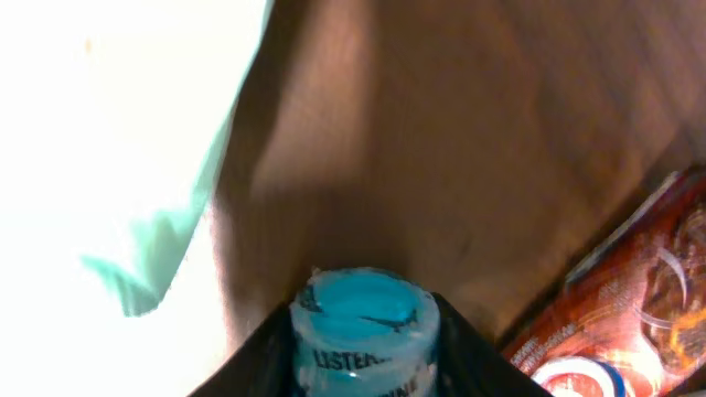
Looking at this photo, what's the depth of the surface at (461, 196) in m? 0.100 m
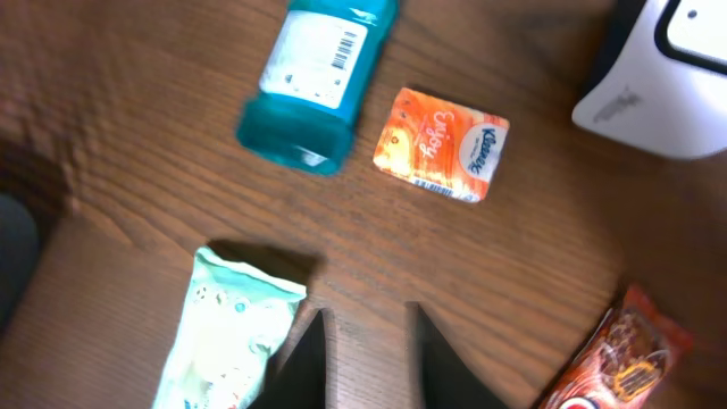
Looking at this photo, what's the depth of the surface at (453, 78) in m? 0.267 m
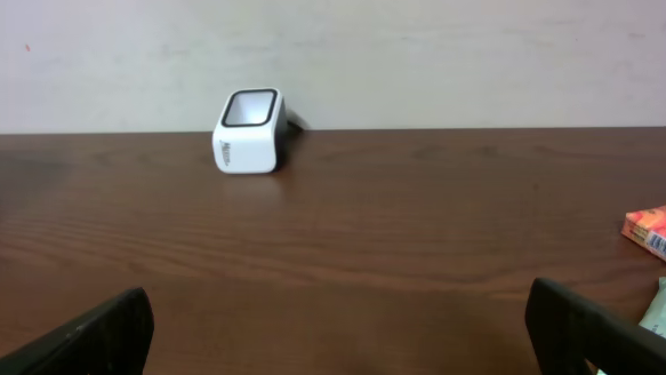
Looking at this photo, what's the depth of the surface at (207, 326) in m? 0.304 m
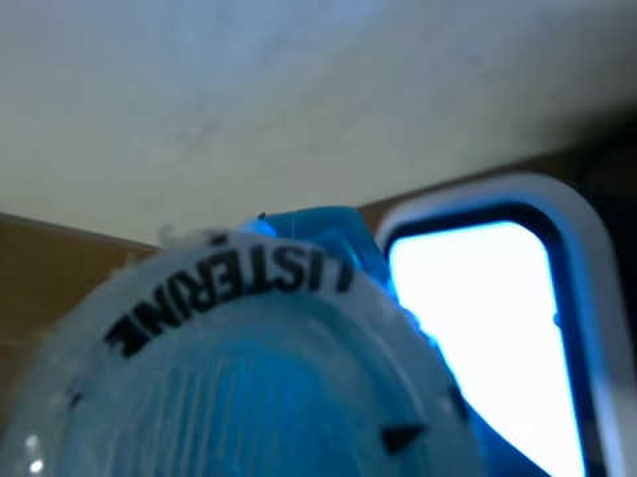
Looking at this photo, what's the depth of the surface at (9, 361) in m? 0.719 m
